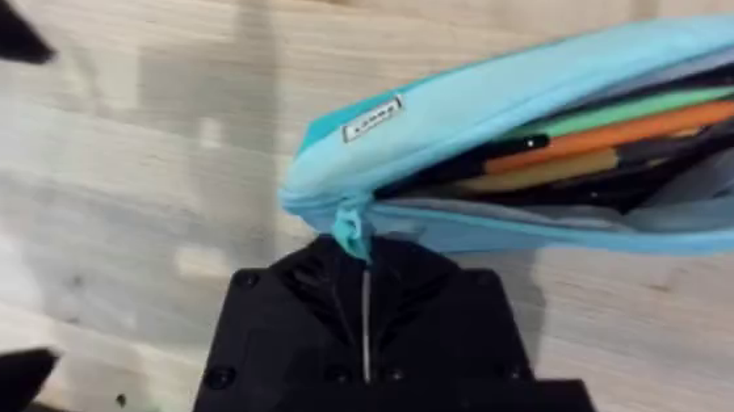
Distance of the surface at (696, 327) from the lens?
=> ~25.3 cm.
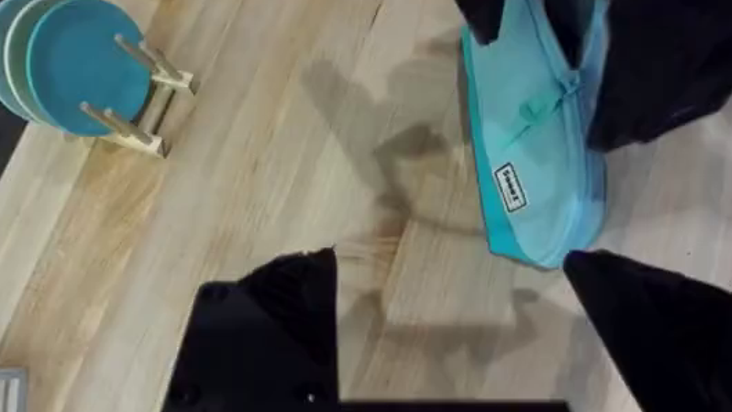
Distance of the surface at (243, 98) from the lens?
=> ~46.8 cm.
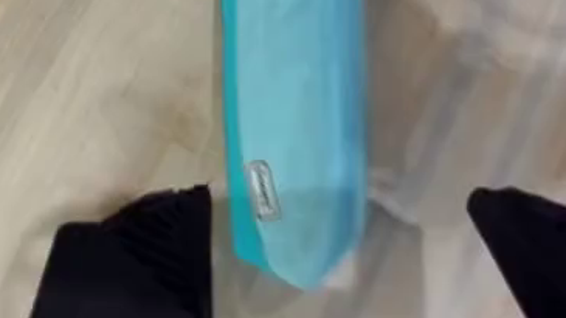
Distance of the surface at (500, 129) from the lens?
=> ~39.3 cm.
